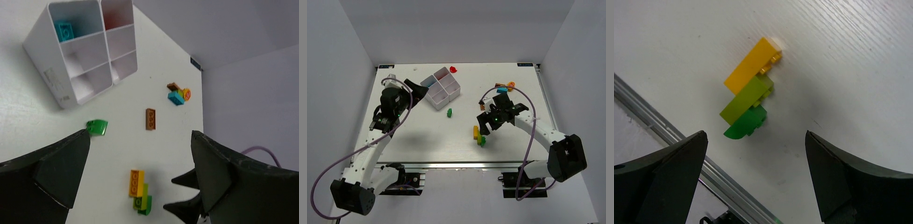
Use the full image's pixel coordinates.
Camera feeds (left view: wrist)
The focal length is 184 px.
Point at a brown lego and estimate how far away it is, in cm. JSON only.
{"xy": [151, 118], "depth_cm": 56.4}
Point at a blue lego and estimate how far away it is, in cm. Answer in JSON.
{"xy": [65, 31], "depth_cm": 32.4}
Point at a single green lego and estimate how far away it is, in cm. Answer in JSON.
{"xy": [97, 126], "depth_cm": 38.7}
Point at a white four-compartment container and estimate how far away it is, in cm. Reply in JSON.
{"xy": [84, 51], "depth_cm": 37.6}
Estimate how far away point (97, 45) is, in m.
0.35
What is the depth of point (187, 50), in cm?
81.7
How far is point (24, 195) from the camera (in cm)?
7.1
